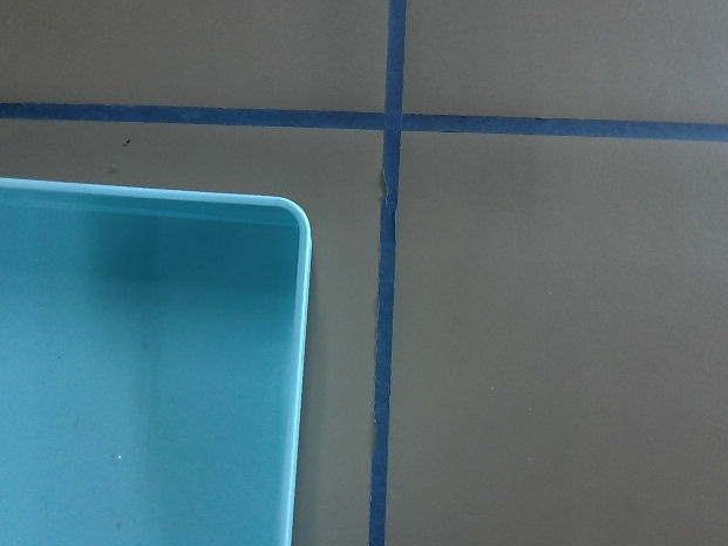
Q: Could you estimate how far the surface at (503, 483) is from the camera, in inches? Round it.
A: Roughly 13 inches.
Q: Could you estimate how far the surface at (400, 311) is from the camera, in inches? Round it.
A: Roughly 13 inches.
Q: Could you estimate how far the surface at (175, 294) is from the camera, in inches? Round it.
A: Roughly 13 inches.
